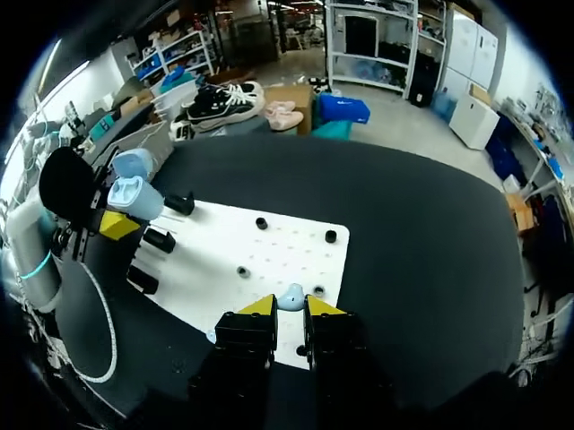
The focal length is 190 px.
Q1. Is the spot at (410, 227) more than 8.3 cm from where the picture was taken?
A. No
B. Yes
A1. B. Yes

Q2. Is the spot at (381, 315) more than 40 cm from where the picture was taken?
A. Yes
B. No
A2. B. No

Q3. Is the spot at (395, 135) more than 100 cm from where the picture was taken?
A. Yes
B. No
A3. A. Yes

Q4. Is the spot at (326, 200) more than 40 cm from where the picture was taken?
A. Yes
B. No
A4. B. No

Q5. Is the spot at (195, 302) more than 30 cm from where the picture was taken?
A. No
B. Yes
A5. A. No

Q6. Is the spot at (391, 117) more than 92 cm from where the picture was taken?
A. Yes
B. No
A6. A. Yes

